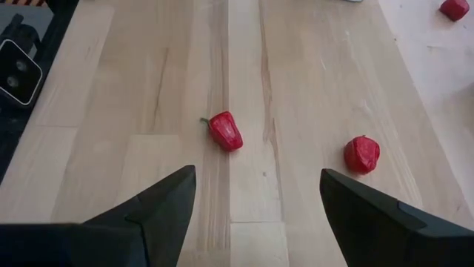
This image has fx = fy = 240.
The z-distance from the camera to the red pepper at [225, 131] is 0.22 metres.
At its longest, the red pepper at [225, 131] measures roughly 0.04 metres.
